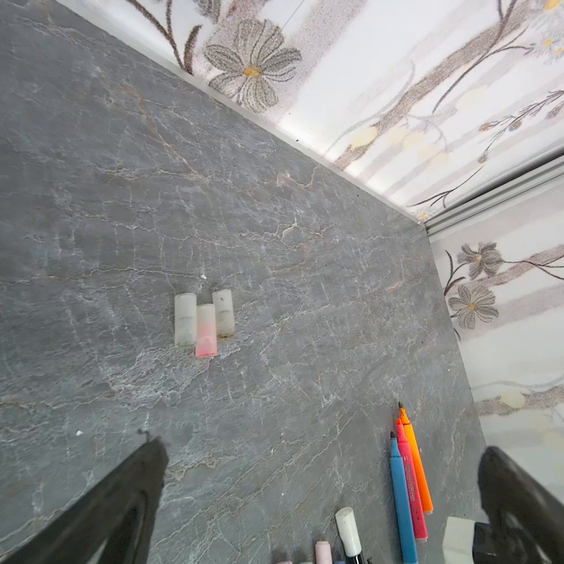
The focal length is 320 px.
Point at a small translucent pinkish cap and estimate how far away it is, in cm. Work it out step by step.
Position in the image: (206, 339)
Endpoints: (206, 304), (206, 356)
Size in pixels = 356 - 304 = 52 px
Physical size: about 3.7 cm
Distance = focal length * physical size / size in pixels = 320 * 3.7 / 52 = 22.8 cm
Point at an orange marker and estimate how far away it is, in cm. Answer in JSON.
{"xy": [403, 416], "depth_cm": 41.0}
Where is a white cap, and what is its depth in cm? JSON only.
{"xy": [347, 525], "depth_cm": 28.0}
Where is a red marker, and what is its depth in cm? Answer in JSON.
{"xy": [419, 523], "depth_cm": 35.7}
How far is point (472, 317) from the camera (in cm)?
75.3
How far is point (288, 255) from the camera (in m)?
0.35
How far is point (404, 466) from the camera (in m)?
0.37
